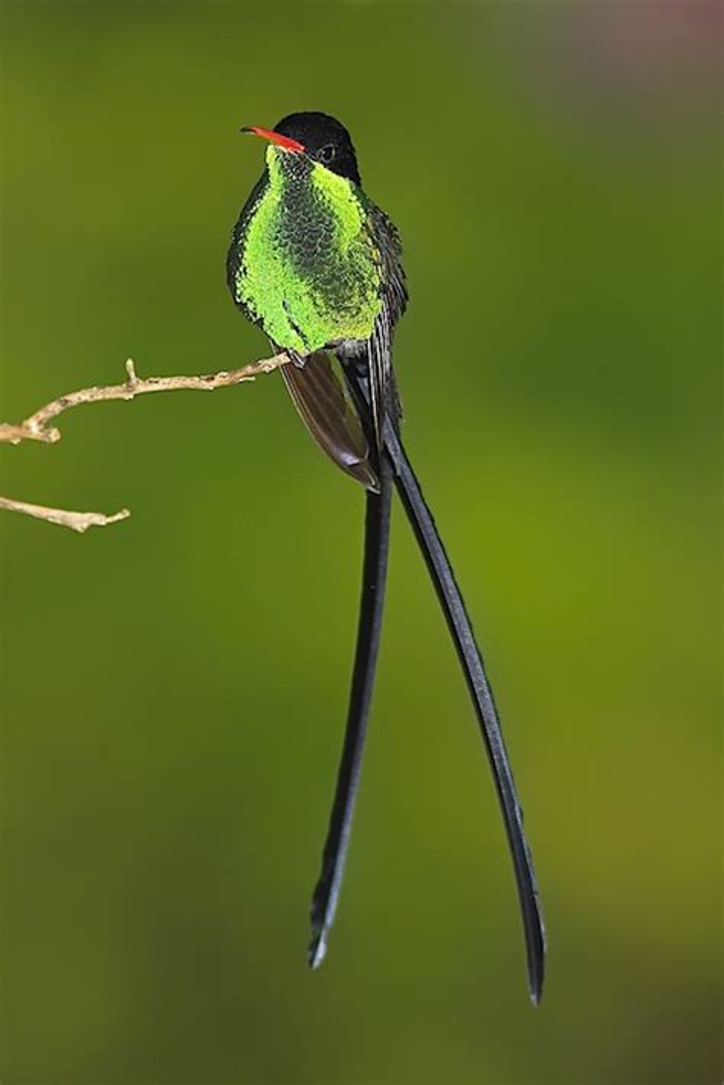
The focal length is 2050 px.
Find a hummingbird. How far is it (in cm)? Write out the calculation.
Position in the image: (355, 423)
Endpoints: (294, 118), (532, 997)
Apparent span = √((532 − 294)² + (997 − 118)²) = 911 px
Real span ≈ 19.5 cm
Depth = focal length × real span / apparent span = 2050 × 19.5 / 911 = 43.9 cm
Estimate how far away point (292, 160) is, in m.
0.425
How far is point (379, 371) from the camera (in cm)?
43.9
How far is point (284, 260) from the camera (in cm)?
42.9
